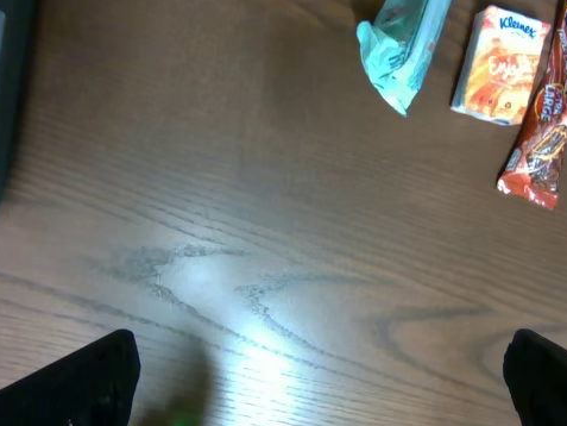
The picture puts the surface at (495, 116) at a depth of 27.4 centimeters.
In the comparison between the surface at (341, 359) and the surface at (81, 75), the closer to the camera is the surface at (81, 75).
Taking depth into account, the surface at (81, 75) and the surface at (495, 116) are 30.3 centimeters apart.
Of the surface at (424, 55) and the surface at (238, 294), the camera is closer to the surface at (424, 55).
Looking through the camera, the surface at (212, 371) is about 33.2 centimeters away.
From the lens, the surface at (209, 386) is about 33.4 centimeters away.
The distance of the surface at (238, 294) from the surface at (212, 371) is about 7.2 centimeters.
